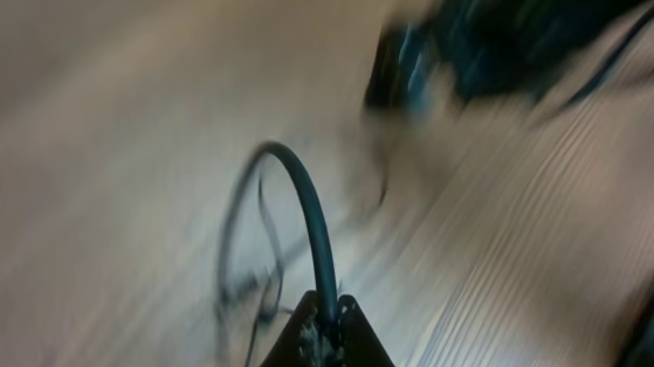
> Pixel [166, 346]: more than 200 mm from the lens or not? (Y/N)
Y
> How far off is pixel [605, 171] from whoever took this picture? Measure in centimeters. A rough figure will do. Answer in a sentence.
Looking through the camera, pixel [605, 171] is about 52 cm away.
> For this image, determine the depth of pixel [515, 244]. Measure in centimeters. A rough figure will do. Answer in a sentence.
The estimated depth of pixel [515, 244] from the camera is 47 cm.
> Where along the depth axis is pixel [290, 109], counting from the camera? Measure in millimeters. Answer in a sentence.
Relative to the camera, pixel [290, 109] sits at a depth of 485 mm.
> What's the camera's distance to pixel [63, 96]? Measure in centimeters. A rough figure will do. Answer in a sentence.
Pixel [63, 96] appears at a camera distance of 45 cm.
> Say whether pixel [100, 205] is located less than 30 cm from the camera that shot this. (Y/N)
N
